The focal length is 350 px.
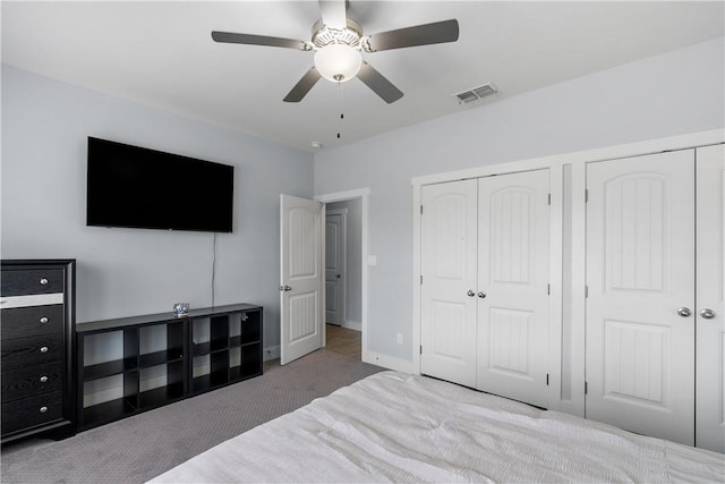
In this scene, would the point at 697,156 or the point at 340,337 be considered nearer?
the point at 697,156

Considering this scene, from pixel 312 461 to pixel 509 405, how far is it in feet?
3.26

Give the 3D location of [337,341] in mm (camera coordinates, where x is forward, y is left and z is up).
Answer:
(5031, 367, -1436)

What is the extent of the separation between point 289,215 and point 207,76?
1731 mm

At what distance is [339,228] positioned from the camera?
6.17m

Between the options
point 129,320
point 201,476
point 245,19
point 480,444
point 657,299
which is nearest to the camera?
point 201,476

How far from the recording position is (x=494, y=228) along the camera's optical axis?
3.15 meters

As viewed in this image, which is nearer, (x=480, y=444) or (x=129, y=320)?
(x=480, y=444)

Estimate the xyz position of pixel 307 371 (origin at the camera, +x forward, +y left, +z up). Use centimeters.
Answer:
(378, 59, -140)

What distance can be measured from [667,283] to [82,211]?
440 cm

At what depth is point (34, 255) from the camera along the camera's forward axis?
2.61m

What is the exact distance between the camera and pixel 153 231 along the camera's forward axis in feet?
10.7

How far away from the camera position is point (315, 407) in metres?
1.58

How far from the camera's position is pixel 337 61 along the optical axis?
175 centimetres

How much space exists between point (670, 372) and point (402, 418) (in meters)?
2.10

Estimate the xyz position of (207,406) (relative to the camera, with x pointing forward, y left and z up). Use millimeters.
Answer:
(2936, 1299, -1380)

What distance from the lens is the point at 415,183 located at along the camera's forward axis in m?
3.68

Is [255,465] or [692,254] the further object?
[692,254]

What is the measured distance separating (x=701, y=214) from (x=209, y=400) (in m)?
3.93

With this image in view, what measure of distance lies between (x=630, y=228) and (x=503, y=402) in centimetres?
172

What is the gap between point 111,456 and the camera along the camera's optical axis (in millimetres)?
2213

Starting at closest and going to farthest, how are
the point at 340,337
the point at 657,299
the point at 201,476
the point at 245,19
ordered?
the point at 201,476, the point at 245,19, the point at 657,299, the point at 340,337

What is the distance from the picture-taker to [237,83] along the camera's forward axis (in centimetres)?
278
